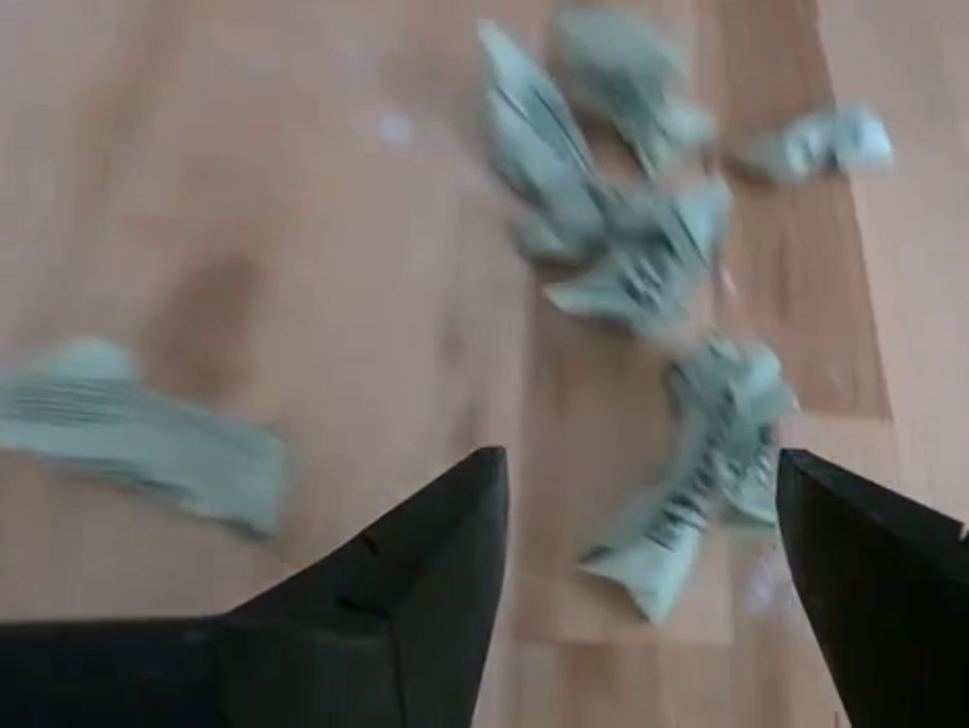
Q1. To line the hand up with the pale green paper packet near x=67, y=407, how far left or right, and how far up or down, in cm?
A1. 10.5 cm to the left and 0.5 cm up.

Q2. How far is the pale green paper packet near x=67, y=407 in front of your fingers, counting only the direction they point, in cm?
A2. 1.4 cm from the fingertips.

